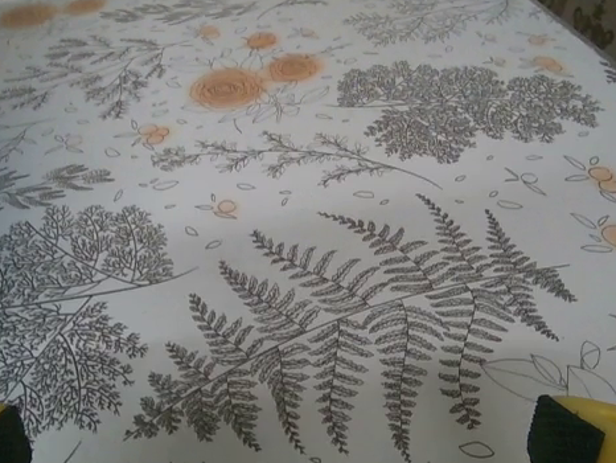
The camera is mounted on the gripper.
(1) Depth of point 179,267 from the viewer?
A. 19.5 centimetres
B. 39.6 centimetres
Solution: A.
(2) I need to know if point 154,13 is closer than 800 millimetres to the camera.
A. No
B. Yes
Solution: B.
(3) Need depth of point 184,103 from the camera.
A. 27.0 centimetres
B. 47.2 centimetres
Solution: A.
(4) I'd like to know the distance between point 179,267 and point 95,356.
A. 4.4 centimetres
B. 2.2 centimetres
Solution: A.
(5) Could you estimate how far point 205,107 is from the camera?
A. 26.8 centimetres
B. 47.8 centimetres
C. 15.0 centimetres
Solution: A.
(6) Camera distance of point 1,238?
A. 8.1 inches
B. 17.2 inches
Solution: A.
